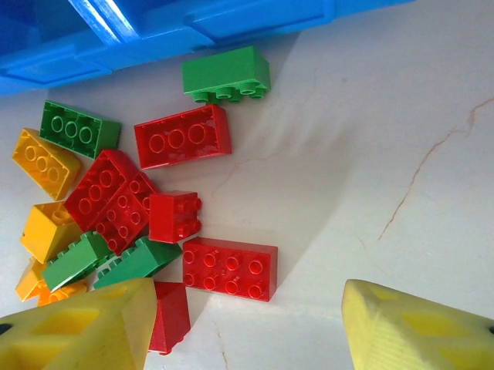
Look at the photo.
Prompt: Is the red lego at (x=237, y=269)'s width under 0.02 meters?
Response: no

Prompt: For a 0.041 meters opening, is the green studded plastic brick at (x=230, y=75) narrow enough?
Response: yes

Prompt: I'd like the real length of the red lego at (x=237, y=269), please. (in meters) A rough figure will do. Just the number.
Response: 0.06

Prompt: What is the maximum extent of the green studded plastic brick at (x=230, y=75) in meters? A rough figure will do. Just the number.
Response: 0.05

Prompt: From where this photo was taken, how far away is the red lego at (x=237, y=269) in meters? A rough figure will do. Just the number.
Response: 0.20

